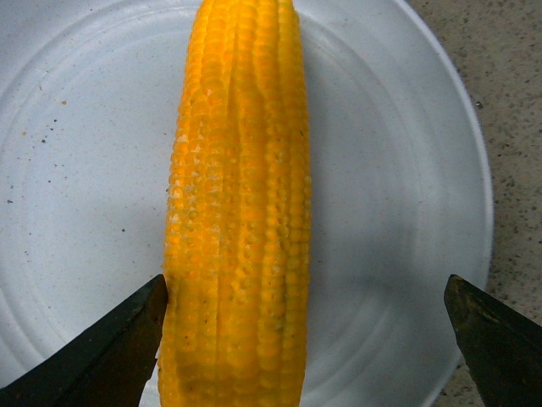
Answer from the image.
Would pixel x=180, y=19 be farther from the viewpoint than the corn at x=242, y=212?
=> yes
